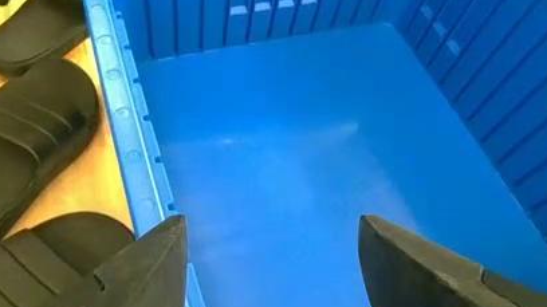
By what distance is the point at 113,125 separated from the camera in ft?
0.862

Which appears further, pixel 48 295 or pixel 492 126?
pixel 492 126

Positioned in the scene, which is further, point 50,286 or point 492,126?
point 492,126

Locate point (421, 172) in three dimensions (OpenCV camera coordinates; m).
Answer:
(0.171, 0.022, 0.522)

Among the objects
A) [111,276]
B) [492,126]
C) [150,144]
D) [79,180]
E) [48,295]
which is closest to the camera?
[111,276]

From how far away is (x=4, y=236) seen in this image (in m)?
0.393

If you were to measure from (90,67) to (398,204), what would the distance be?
0.396 m

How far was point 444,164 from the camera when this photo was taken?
53.4 cm

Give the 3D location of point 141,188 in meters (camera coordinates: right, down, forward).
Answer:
(-0.075, 0.020, 0.242)

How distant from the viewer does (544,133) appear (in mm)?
476

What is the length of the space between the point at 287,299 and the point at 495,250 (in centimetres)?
23.8

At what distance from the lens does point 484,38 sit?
51.7 centimetres

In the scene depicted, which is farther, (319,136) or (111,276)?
(319,136)

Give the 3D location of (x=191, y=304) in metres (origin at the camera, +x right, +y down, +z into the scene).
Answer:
(-0.040, 0.073, 0.208)

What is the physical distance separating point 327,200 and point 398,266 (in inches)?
15.55

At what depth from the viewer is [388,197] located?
1.628 ft

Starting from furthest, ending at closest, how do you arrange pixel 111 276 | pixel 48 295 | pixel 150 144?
pixel 48 295 → pixel 150 144 → pixel 111 276

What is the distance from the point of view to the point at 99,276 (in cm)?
7.0

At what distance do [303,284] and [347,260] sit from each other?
0.177 ft

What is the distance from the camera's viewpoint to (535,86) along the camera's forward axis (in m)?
0.474

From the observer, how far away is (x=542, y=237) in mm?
500

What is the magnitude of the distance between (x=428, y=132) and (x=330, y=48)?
0.557 feet

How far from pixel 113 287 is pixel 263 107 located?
472 mm
